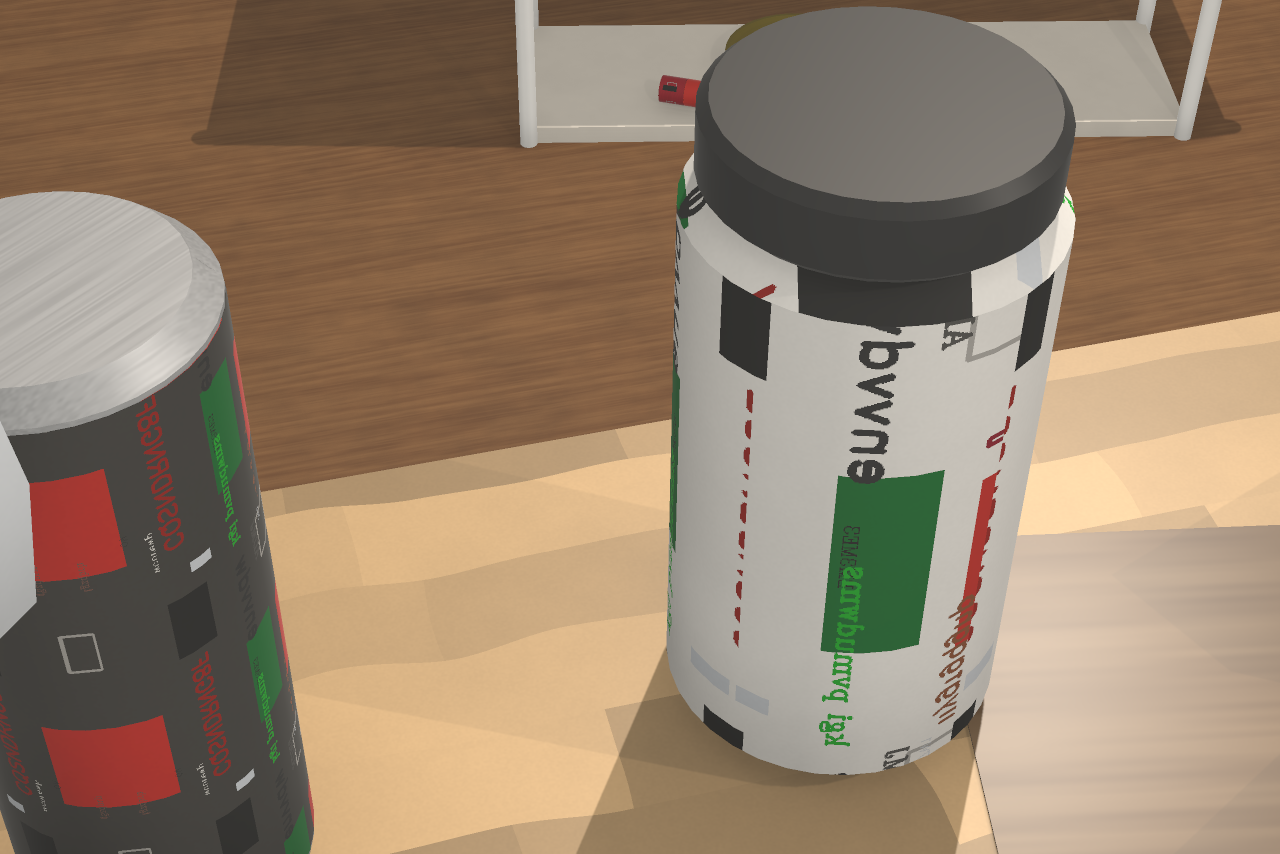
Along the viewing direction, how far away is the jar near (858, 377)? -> Maybe 0.313 m.
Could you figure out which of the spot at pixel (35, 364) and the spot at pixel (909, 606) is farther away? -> The spot at pixel (909, 606) is deeper.
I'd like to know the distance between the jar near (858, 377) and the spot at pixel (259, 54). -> Looks like 1.800 m.
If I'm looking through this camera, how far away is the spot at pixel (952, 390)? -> Somewhere near 0.317 m.
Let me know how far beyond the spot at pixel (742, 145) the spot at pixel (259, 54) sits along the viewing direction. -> The gap is 1.717 m.
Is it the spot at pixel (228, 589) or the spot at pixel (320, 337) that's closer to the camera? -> It looks like the spot at pixel (228, 589) is nearer.
